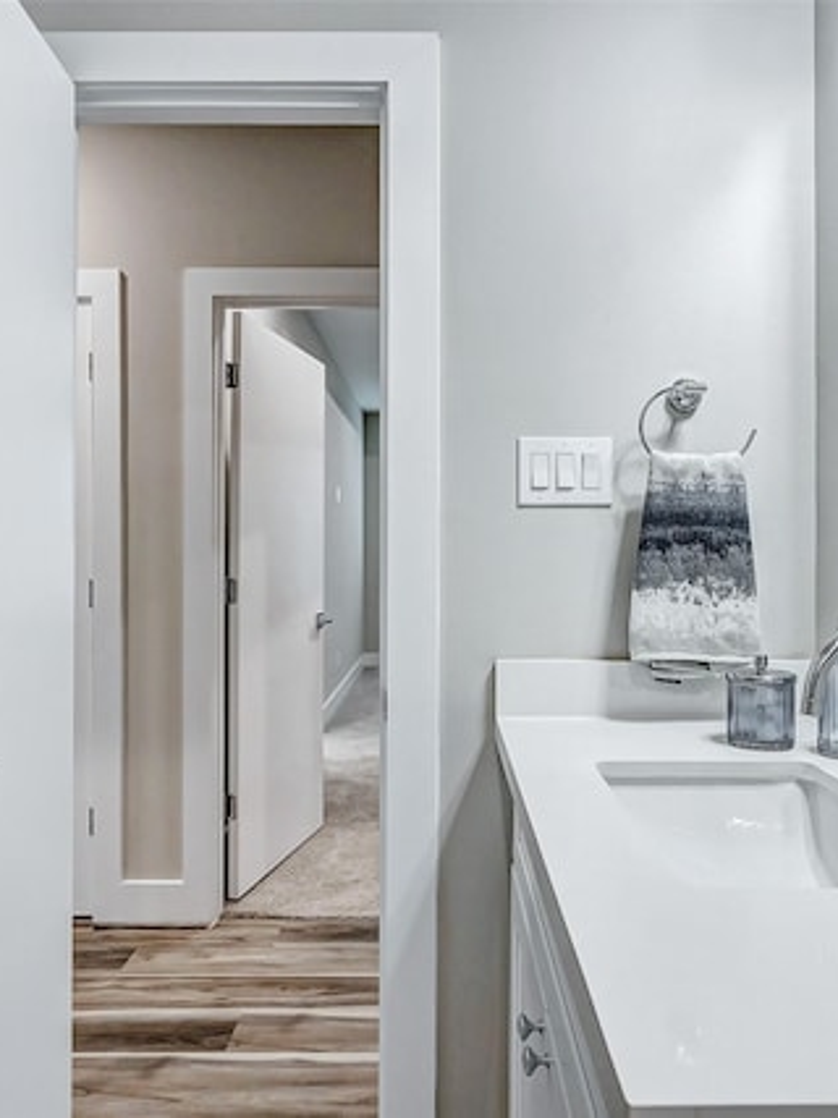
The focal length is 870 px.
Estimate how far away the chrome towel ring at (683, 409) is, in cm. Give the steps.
Opposite edges: (636, 428), (757, 429)
True size ≈ 20.3 cm
Size in pixels = sqrt((757 - 636)^2 + (429 - 428)^2) = 121 px
Depth = focal length * true size / size in pixels = 870 * 20.3 / 121 = 146.0 cm
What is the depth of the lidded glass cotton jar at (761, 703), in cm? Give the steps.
Opposite edges: (761, 655), (761, 750)
True size ≈ 13.6 cm
Size in pixels = 750 - 655 = 95 px
Depth = focal length * true size / size in pixels = 870 * 13.6 / 95 = 124.5 cm
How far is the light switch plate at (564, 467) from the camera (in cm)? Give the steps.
Opposite edges: (517, 471), (613, 471)
True size ≈ 16.2 cm
Size in pixels = 613 - 517 = 96 px
Depth = focal length * true size / size in pixels = 870 * 16.2 / 96 = 146.8 cm
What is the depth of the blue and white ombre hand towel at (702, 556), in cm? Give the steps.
Opposite edges: (694, 454), (694, 661)
True size ≈ 33.4 cm
Size in pixels = 661 - 454 = 207 px
Depth = focal length * true size / size in pixels = 870 * 33.4 / 207 = 140.4 cm
